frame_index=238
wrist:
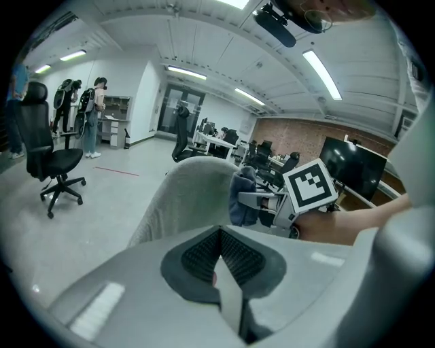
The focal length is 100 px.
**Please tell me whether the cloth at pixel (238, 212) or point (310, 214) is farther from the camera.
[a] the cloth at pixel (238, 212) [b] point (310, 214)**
[a]

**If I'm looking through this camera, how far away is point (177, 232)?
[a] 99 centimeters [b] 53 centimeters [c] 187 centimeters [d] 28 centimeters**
[d]

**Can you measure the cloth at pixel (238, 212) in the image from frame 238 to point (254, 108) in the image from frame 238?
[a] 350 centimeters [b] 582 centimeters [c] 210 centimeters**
[b]

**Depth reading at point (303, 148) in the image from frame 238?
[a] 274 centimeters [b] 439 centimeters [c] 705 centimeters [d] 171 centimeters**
[a]

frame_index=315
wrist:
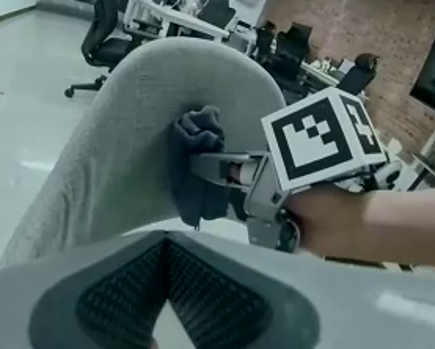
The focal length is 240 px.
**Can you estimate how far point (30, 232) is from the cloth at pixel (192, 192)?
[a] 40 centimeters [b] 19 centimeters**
[b]

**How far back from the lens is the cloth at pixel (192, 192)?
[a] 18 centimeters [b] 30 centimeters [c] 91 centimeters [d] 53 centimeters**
[b]

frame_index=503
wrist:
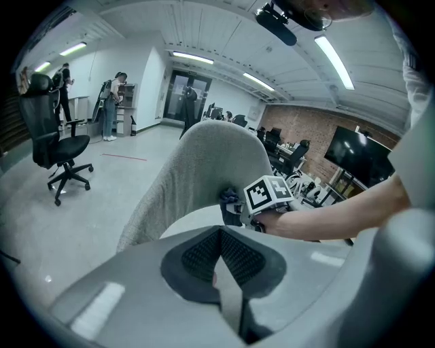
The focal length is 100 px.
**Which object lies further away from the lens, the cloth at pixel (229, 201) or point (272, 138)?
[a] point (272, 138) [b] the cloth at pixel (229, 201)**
[a]

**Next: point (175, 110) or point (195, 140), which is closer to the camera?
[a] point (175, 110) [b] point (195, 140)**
[b]

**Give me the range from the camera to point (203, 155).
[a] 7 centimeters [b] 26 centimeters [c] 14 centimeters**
[b]

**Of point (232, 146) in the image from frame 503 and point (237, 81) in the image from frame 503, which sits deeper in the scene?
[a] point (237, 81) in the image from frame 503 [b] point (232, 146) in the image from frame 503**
[a]

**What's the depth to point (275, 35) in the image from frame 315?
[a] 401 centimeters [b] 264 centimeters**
[a]

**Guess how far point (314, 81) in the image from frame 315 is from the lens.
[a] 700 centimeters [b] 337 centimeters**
[b]

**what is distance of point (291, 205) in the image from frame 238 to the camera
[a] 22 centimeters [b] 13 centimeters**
[b]

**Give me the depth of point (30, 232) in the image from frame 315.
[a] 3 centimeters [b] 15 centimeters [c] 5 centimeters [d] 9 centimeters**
[b]

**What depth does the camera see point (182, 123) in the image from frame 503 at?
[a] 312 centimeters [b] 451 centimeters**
[b]

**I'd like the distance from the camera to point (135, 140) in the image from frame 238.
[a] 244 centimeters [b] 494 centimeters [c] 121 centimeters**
[a]

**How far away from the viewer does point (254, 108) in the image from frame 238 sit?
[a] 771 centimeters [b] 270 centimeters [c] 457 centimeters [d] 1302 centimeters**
[c]

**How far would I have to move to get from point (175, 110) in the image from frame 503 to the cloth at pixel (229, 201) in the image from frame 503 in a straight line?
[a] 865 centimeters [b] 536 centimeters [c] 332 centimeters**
[b]

